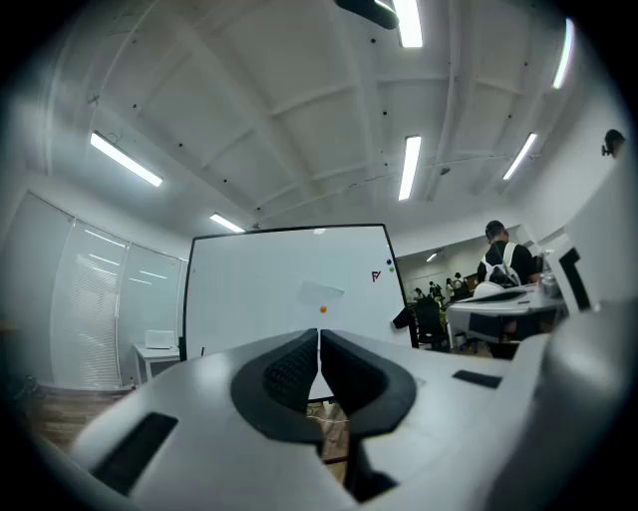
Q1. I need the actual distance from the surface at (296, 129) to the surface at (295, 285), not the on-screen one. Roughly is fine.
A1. 9 feet.

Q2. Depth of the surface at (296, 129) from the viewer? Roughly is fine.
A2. 7 feet.

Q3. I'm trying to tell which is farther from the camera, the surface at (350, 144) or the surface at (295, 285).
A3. The surface at (350, 144).

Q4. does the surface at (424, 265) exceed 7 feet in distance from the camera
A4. Yes.

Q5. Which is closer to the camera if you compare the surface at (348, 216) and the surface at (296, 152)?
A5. The surface at (296, 152).

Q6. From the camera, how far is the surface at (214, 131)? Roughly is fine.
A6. 6 feet.

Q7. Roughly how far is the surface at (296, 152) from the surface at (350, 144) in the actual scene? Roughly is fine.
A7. 3 feet.

